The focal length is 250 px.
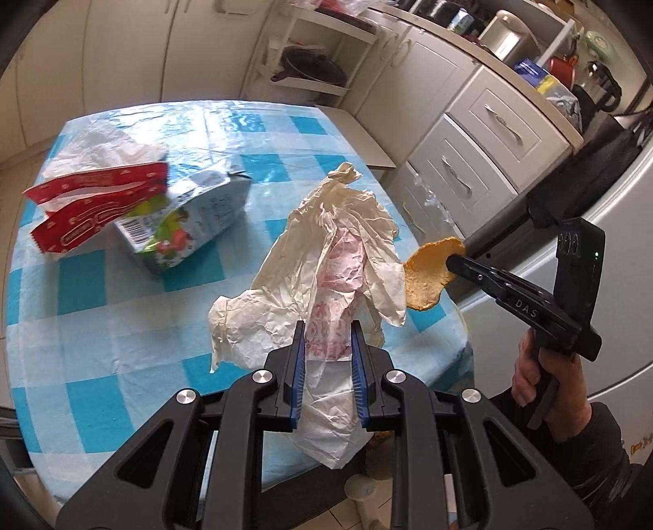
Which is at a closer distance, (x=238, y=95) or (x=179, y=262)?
(x=179, y=262)

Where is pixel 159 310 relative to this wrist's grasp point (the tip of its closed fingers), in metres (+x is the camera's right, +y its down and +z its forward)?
(-0.129, 0.001, 0.033)

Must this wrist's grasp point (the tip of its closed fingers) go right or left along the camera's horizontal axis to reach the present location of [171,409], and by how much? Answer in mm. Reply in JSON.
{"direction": "left", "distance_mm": 45}

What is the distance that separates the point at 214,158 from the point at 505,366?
767 mm

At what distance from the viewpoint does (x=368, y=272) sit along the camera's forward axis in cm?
11.5

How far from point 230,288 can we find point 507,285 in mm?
228

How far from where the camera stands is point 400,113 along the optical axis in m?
0.741

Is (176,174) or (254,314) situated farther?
(176,174)

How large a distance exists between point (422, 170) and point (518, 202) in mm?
331

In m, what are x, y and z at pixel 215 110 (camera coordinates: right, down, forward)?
(-0.173, -0.244, 0.315)

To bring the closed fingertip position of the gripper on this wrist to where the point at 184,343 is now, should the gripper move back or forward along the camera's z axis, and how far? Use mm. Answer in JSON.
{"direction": "forward", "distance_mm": 30}

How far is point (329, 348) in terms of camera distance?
10.6cm

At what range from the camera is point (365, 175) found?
14.59 inches

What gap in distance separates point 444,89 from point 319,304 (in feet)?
2.691

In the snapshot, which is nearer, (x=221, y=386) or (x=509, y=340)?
(x=221, y=386)

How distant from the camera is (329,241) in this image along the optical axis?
0.117m

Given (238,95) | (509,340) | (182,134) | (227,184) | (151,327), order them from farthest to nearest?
(238,95) → (509,340) → (182,134) → (227,184) → (151,327)

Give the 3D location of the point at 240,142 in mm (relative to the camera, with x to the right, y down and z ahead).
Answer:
(-114, -167, 299)

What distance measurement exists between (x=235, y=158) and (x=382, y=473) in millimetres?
712

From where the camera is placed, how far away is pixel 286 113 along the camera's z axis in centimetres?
38.4

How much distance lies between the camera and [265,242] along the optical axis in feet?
0.778

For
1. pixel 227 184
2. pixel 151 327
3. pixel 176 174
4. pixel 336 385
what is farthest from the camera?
pixel 176 174

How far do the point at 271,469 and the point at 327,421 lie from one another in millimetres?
98

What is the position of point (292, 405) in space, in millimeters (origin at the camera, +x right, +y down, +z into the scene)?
(-10, 42, 67)

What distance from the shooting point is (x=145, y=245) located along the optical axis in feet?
0.470

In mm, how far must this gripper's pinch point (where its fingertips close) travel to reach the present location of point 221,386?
96

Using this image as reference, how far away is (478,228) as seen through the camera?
24.84 inches
